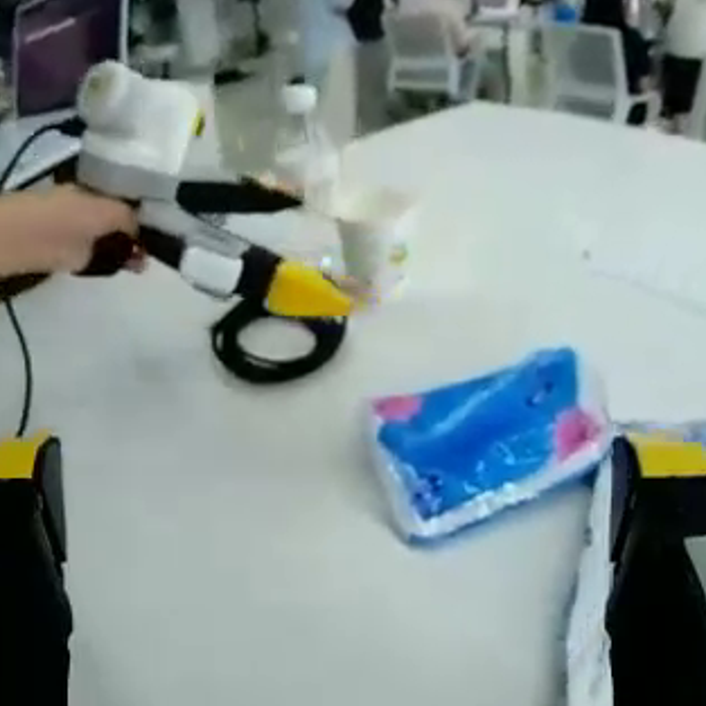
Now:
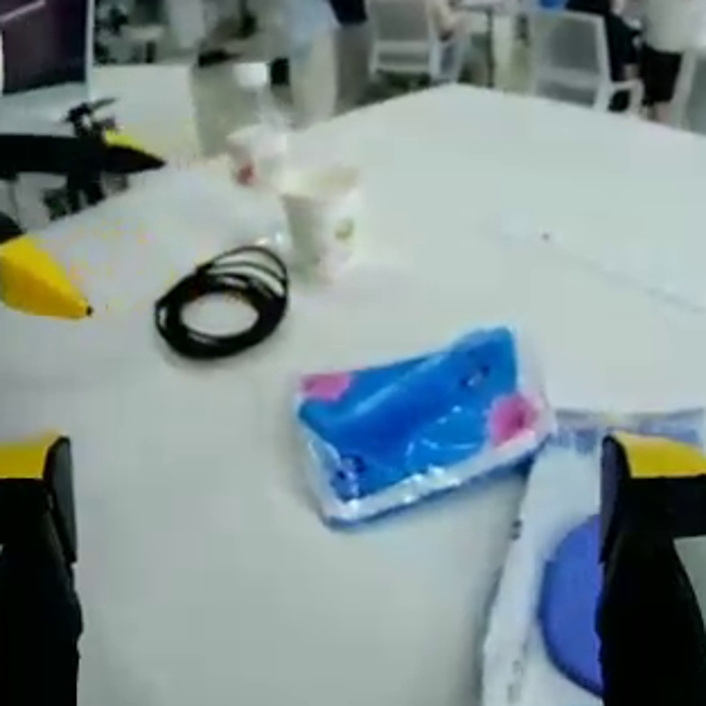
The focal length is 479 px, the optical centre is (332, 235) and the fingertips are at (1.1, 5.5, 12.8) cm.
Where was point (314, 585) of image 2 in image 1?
[399, 602]
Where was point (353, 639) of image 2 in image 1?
[440, 652]
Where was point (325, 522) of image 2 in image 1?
[405, 541]
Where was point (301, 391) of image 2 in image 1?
[375, 413]
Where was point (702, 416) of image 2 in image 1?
out of view
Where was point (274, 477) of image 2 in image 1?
[349, 499]
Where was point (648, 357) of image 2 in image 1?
[695, 369]
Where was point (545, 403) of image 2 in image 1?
[606, 417]
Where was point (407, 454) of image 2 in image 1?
[478, 471]
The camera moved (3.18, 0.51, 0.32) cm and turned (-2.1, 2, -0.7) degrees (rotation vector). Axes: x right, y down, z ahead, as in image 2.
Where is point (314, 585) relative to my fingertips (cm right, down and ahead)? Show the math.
Same point in image 1: (399, 602)
Lens distortion: too large to triangulate
Estimated depth ≈ 18.0 cm
Right of the camera ≈ -0.8 cm
Down from the camera ≈ 16.4 cm
Offset = (right, down, depth) - fingertips = (-0.8, 16.4, 18.0) - (1.1, 5.5, 12.8) = (-1.9, 10.9, 5.2) cm
Would closing now pinch that exact spot? no
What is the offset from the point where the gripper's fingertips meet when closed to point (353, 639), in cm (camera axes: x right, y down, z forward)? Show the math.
Same point in image 1: (440, 652)
Lens distortion: too large to triangulate
Estimated depth ≈ 15.3 cm
Right of the camera ≈ 0.9 cm
Down from the camera ≈ 17.6 cm
Offset = (right, down, depth) - fingertips = (0.9, 17.6, 15.3) - (1.1, 5.5, 12.8) = (-0.2, 12.1, 2.5) cm
Would closing now pinch that exact spot? no
